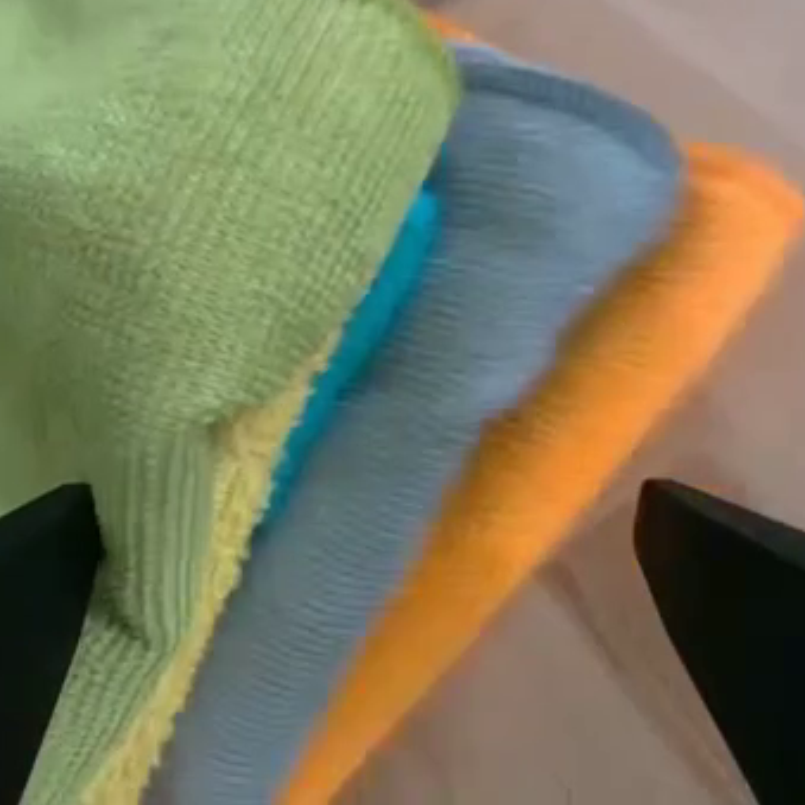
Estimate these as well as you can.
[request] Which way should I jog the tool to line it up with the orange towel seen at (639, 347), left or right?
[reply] right
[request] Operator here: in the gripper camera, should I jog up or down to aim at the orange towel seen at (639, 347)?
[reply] up
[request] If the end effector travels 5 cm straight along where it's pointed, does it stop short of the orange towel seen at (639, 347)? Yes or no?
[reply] no
